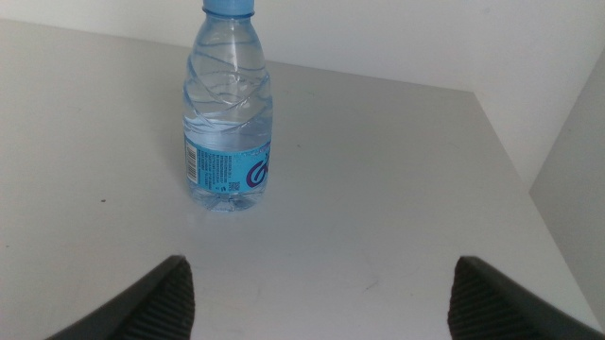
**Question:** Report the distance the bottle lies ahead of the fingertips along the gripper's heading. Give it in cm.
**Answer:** 19.1 cm

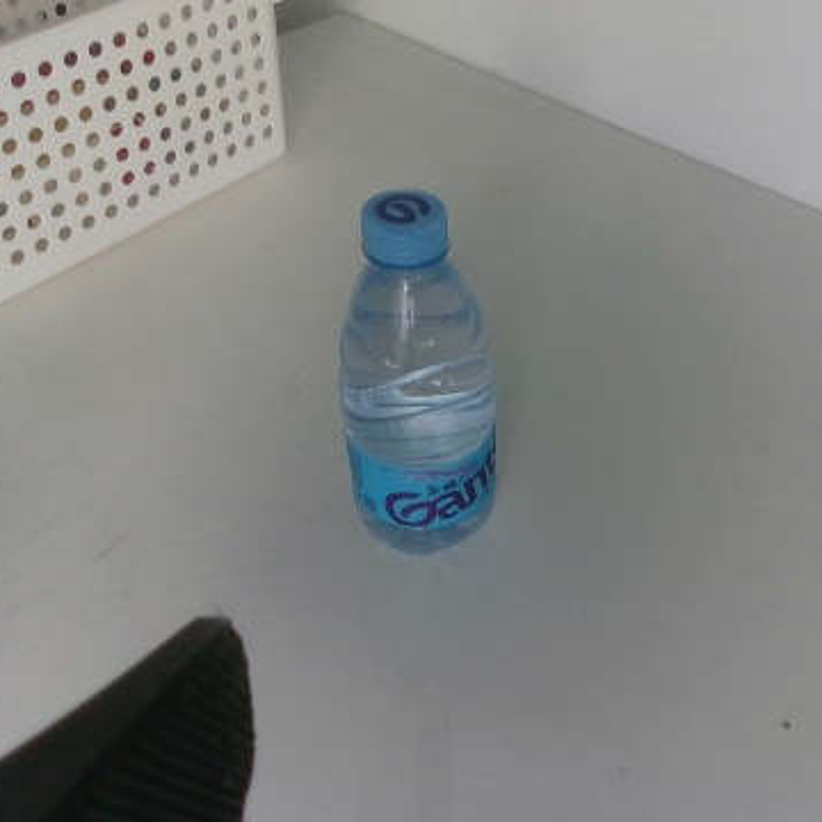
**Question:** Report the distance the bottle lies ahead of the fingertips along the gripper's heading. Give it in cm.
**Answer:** 27.7 cm

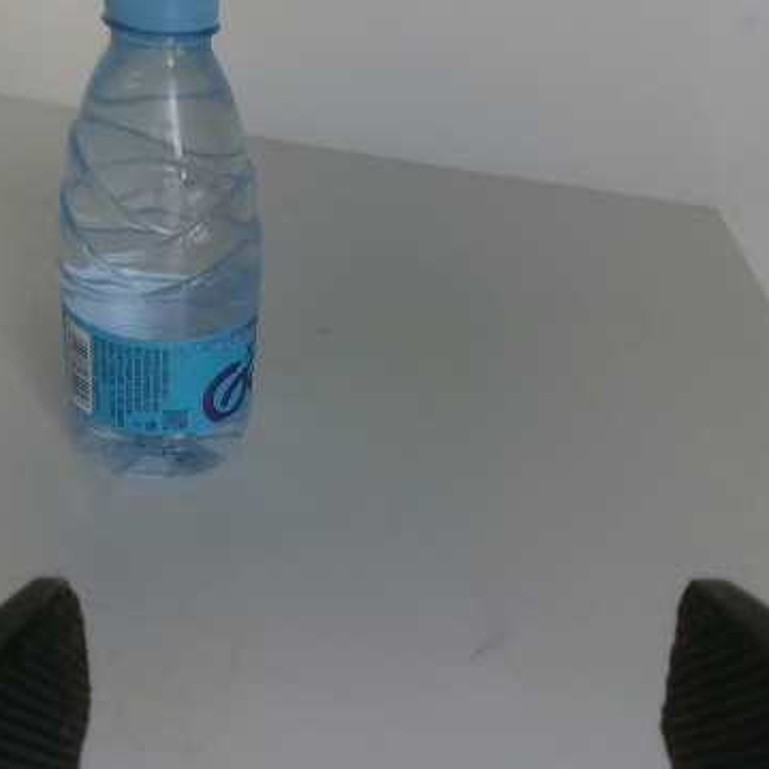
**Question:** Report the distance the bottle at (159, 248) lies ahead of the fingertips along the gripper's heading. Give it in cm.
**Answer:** 19.0 cm

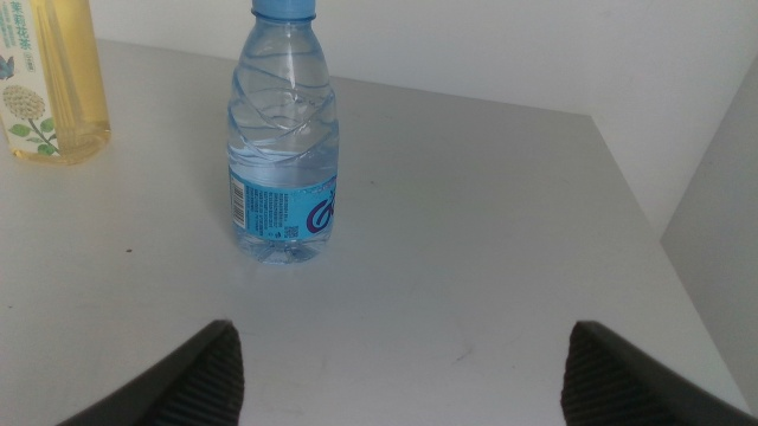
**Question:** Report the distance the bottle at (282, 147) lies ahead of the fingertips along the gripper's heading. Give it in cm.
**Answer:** 19.3 cm

